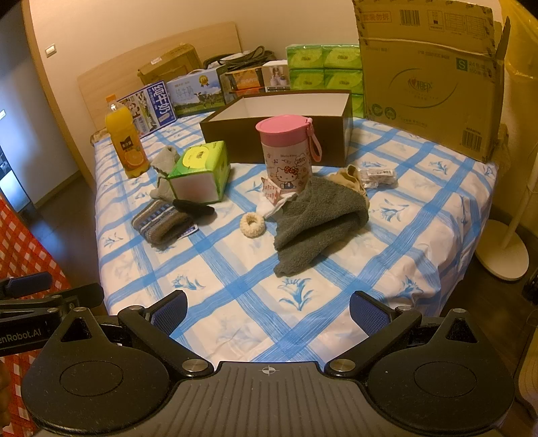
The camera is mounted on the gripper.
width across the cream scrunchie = 0.042 m
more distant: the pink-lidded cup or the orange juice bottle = the orange juice bottle
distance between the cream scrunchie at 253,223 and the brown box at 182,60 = 1.609 m
